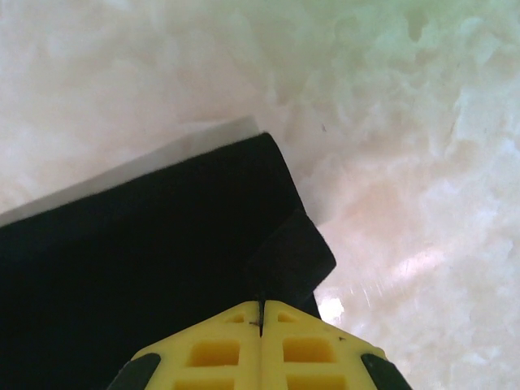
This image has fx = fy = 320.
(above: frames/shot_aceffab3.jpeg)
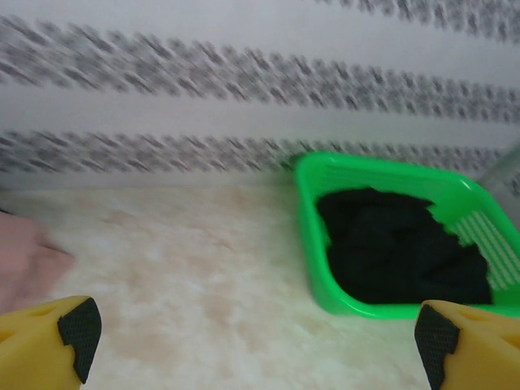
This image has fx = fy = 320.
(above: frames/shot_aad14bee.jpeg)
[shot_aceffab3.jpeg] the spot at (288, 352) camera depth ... 7.1 centimetres
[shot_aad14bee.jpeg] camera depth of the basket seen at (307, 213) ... 42.5 centimetres
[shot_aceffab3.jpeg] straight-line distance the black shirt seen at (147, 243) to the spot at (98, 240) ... 2.0 centimetres
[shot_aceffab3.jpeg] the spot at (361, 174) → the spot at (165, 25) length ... 10.7 centimetres
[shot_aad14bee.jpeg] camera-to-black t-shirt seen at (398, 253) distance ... 43.8 centimetres
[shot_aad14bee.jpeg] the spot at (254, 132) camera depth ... 47.2 centimetres
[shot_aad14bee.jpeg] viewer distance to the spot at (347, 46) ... 40.0 centimetres
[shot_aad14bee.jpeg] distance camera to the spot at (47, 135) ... 38.9 centimetres
